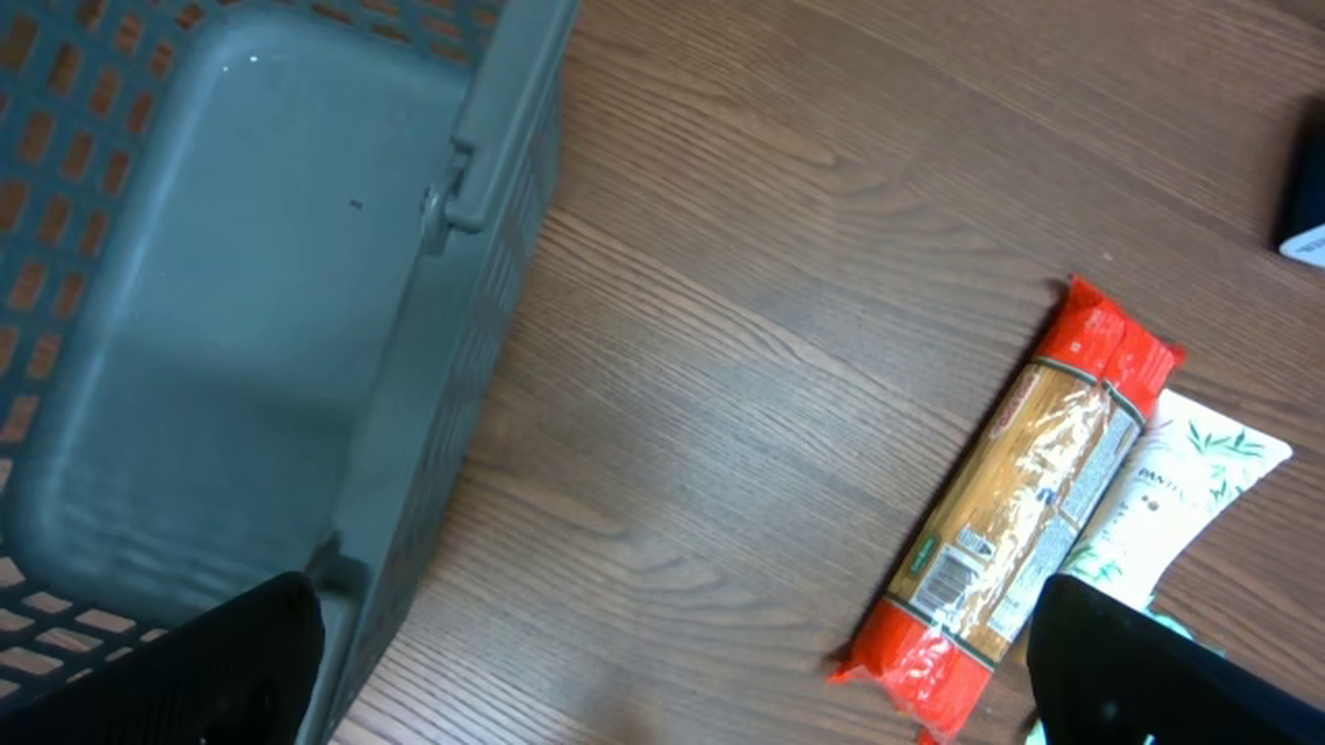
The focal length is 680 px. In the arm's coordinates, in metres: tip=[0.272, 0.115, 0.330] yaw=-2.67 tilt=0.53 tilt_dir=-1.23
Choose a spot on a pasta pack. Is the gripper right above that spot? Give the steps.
Pasta pack: pixel (1005, 524)
Going straight down, the gripper lands at: (622, 465)
Error right in the picture: about 0.232 m
Error up in the picture: about -0.032 m
Picture right, in the arm's axes = (cos(yaw), sin(yaw)) = (cos(-2.67), sin(-2.67)) = (-0.891, -0.454)
Picture up, in the arm's axes = (-sin(yaw), cos(yaw)) = (0.454, -0.891)
Move = error right * picture right + error up * picture up = 0.232 * (-0.891, -0.454) + (-0.032) * (0.454, -0.891) = (-0.221, -0.077) m
Goal = tip + move = (0.272, 0.115) + (-0.221, -0.077) = (0.051, 0.038) m
Length of the move = sqrt((-0.221)^2 + (-0.077)^2) = 0.234 m
Lined up (within 0.02 m)? 0.234 >= 0.02, so no
